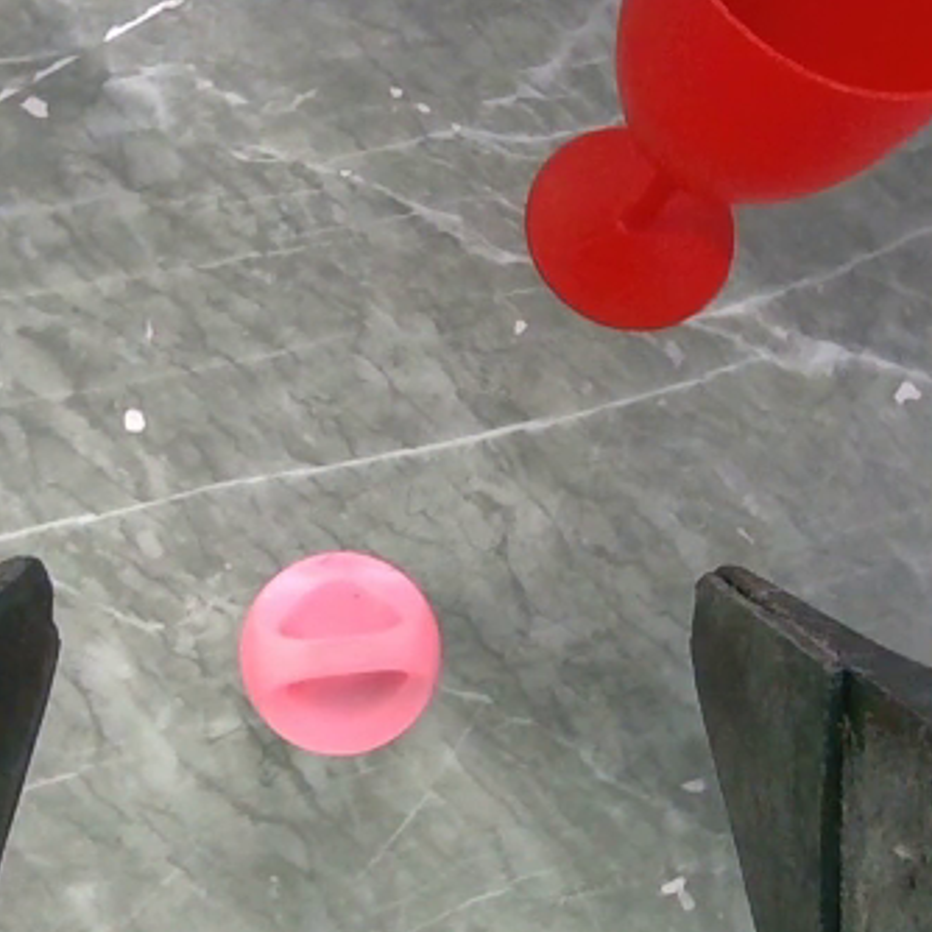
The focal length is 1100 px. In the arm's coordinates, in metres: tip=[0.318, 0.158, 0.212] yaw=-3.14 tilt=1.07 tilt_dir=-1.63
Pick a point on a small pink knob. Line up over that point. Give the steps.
Small pink knob: at (339, 654)
Spot straight below the gripper: (355, 602)
Offset right in the image ≈ -0.004 m
Offset up in the image ≈ -0.010 m
Image right, in the arm's axes = (cos(yaw), sin(yaw)) = (cos(-3.14), sin(-3.14)) = (-1.000, -0.002)
Image up, in the arm's axes = (-sin(yaw), cos(yaw)) = (0.002, -1.000)
Move = offset right * image right + offset up * image up = -0.004 * (-1.000, -0.002) + (-0.010) * (0.002, -1.000) = (0.004, 0.010) m
Target = tip + move = (0.318, 0.158) + (0.004, 0.010) = (0.322, 0.168) m
Length of the move = sqrt(0.004^2 + 0.010^2) = 0.011 m
Lined up to begin with (within 0.02 m)? 0.011 < 0.02, so yes
